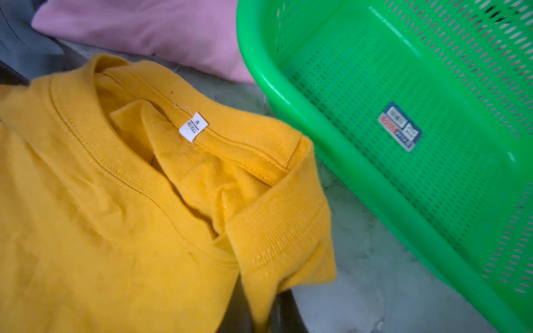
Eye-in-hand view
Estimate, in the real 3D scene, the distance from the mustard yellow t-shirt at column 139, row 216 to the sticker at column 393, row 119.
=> approximately 28.0 cm
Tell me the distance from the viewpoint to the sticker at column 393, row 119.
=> approximately 23.2 cm
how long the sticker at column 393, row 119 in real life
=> approximately 5.4 cm
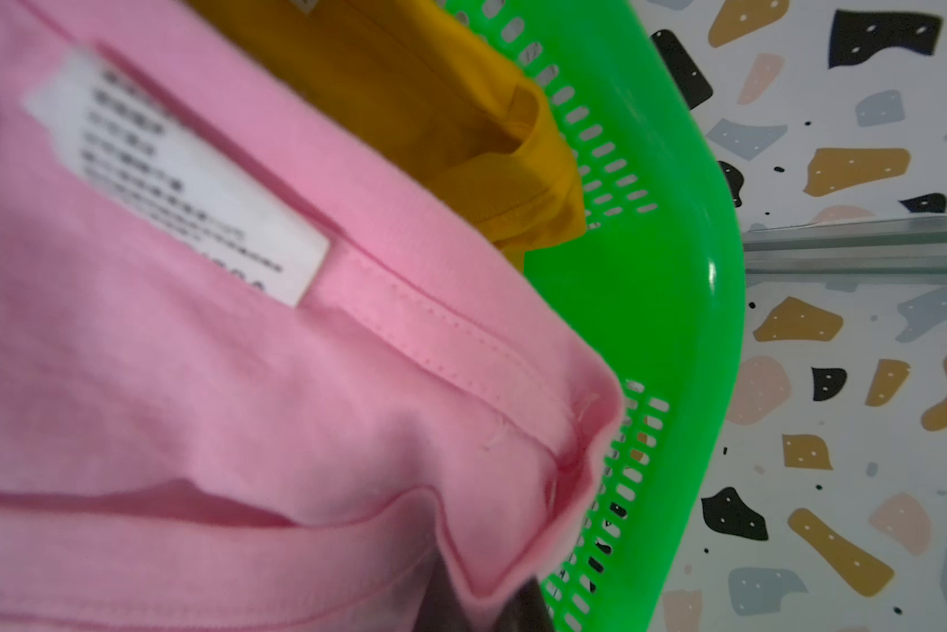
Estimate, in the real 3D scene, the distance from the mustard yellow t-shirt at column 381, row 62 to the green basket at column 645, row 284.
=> approximately 12.4 cm
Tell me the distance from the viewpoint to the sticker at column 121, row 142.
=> approximately 5.2 cm
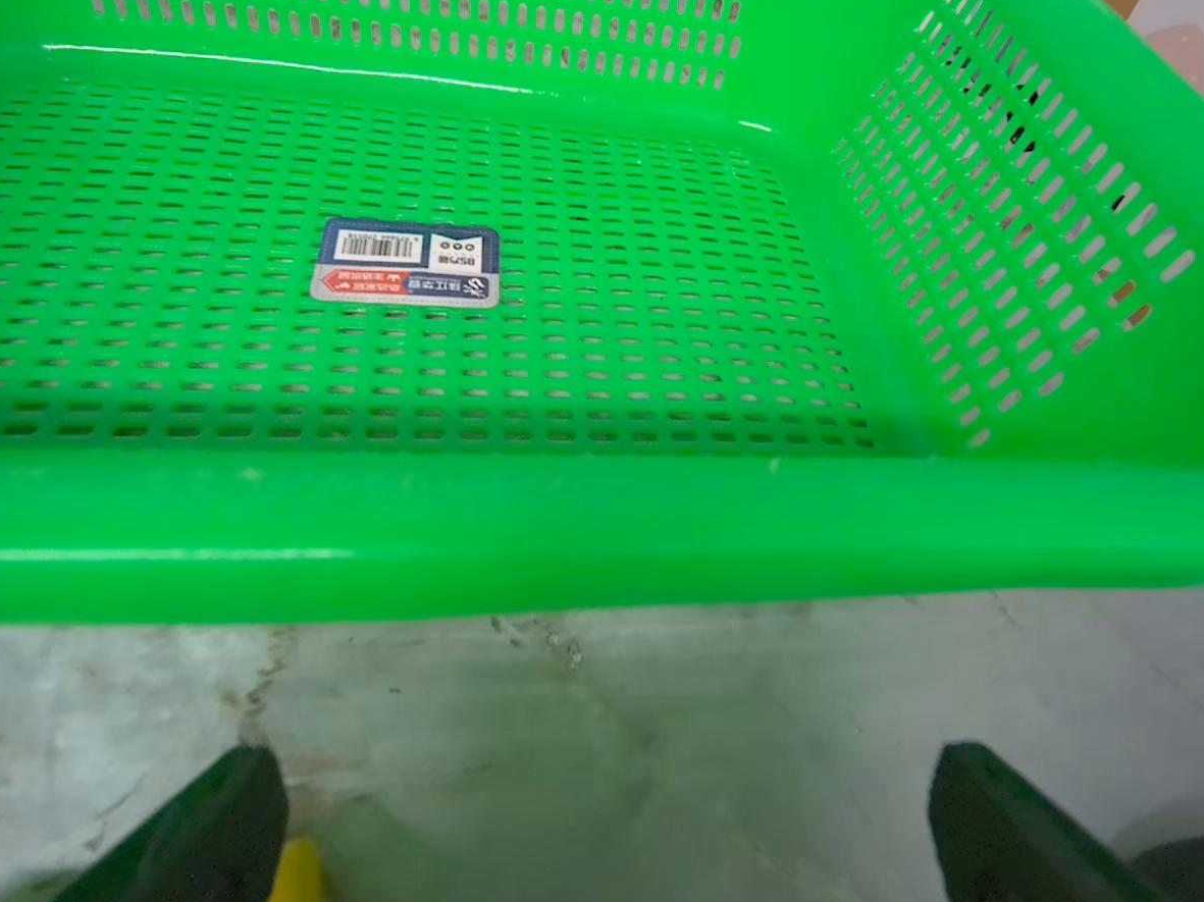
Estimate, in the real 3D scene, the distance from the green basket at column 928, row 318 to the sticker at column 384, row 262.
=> approximately 17.4 cm
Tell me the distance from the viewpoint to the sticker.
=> approximately 21.4 cm
